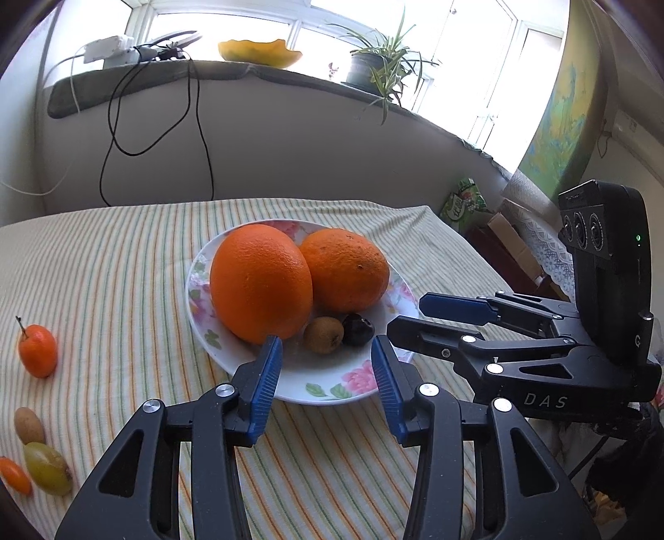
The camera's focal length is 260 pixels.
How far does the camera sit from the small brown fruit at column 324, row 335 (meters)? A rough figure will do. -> About 0.16 meters
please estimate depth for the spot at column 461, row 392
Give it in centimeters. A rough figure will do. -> About 18 centimeters
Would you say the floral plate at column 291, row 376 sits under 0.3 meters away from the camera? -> Yes
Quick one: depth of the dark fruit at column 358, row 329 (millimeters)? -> About 177 millimeters
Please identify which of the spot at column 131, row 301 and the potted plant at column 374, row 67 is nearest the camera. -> The spot at column 131, row 301
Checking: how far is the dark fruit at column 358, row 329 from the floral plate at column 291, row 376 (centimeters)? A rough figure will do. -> About 6 centimeters
